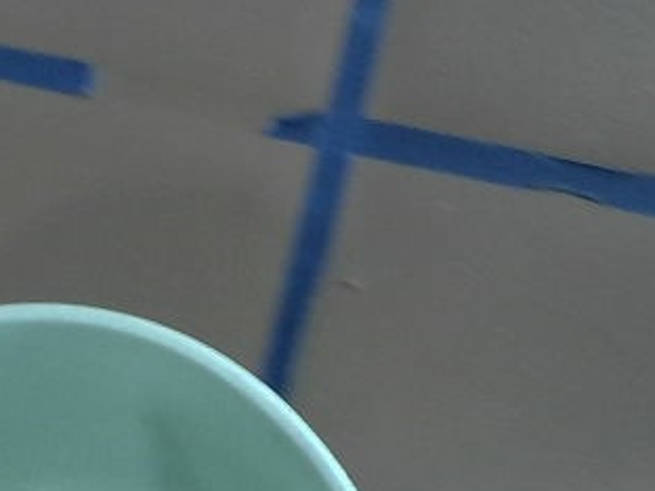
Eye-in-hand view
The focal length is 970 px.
Operator: The spot at pixel <651, 330> — depth?
Robot: 23cm.
Operator: What's the z-distance of the spot at pixel <418, 254> from the camera?
Robot: 24cm.
Operator: Please determine how far apart the spot at pixel <305, 30> and the spot at pixel <651, 330> are.
Robot: 12cm.
Operator: The spot at pixel <15, 145> is how far from the spot at pixel <397, 118>?
Robot: 11cm.
